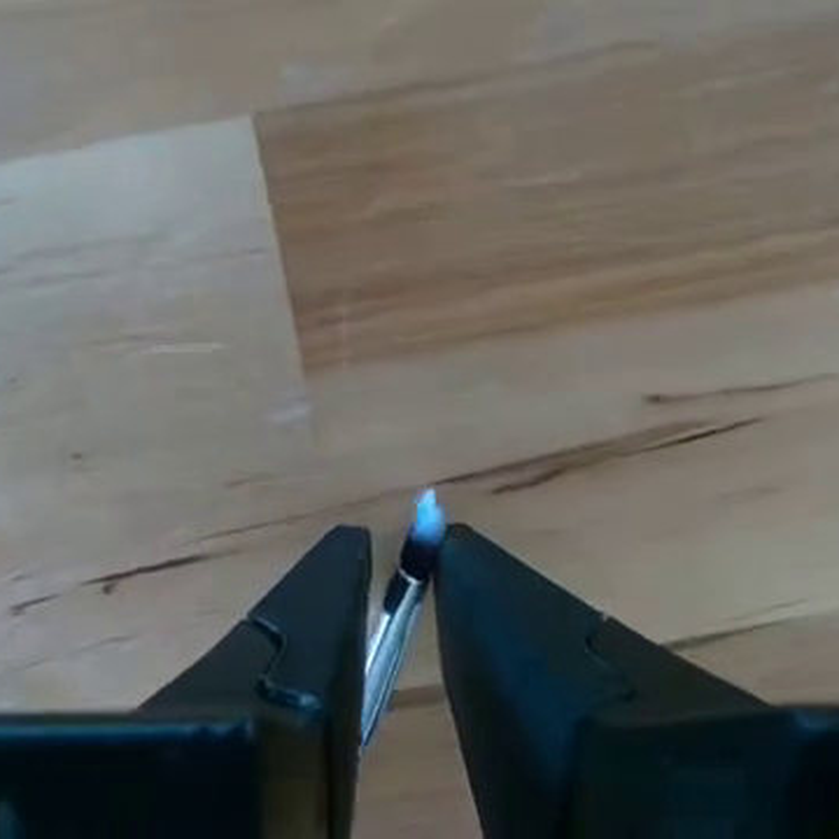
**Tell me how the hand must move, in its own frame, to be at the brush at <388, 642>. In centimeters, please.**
left 0.4 centimeters, down 0.6 centimeters, back 1.2 centimeters

